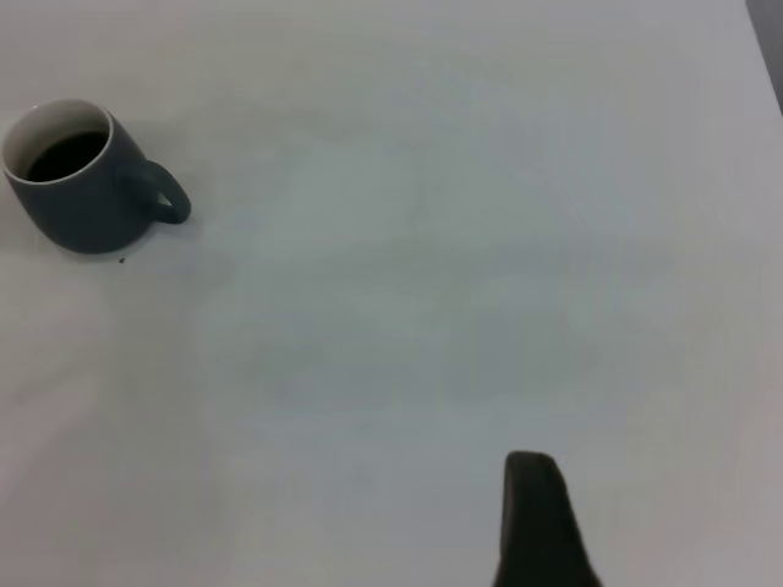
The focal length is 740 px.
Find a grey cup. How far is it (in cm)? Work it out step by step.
Location: (85, 184)
Edge pixels: (41, 231), (133, 139)
Size in the image = √((133 - 41)² + (231 - 139)²) = 130 px
Real size ≈ 9.2 cm
Depth = focal length · real size / size in the image = 740 · 9.2 / 130 = 52.4 cm
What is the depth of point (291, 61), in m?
0.65
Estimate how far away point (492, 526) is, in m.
0.45
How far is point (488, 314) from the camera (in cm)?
52.3
